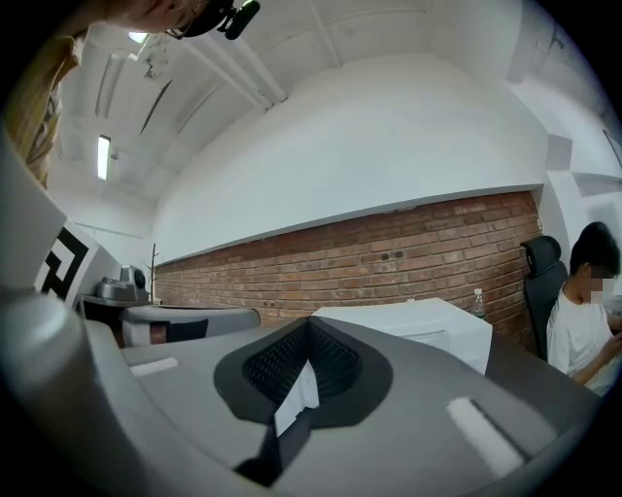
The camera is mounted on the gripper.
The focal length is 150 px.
Out of the surface at (294, 186) and the surface at (194, 223), which is closer in?
=> That would be the surface at (294, 186).
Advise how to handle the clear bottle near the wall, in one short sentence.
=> Grip it gently around the middle and keep it upright so that it doesn't tip over or get crushed.
Given the surface at (228, 265) and the point at (418, 324), return the one closer to the camera.
=> The point at (418, 324) is closest.
Depth to the surface at (282, 120), please.
=> Close to 100.5 cm.
Please tell me whether the surface at (331, 310) or the surface at (328, 164) is farther from the camera.
=> The surface at (328, 164) is the more distant one.
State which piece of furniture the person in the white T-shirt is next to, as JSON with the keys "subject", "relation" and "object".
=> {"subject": "person in the white T-shirt", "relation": "next to", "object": "black office chair"}
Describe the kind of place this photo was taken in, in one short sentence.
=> It is an indoor room like an office or workshop, with white upper walls and exposed brick below.
